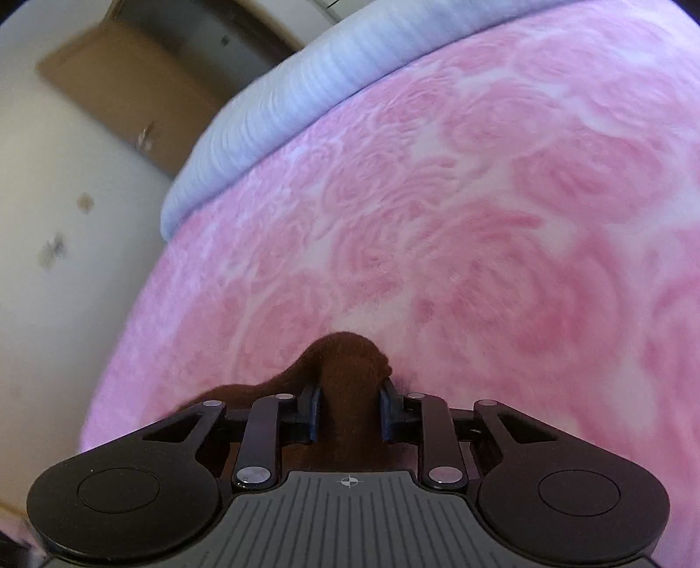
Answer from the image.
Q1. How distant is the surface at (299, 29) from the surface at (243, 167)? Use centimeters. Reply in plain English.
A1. 109.4 cm or so.

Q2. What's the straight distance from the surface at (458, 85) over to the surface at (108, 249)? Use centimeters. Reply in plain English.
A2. My estimate is 160.2 cm.

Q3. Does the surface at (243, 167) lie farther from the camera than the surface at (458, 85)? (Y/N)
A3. Y

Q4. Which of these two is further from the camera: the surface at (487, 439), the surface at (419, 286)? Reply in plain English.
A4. Looks like the surface at (419, 286).

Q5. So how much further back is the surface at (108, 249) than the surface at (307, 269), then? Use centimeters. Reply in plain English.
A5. Roughly 93.8 cm.

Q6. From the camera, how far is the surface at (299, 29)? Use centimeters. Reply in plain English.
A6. Somewhere near 113.9 cm.

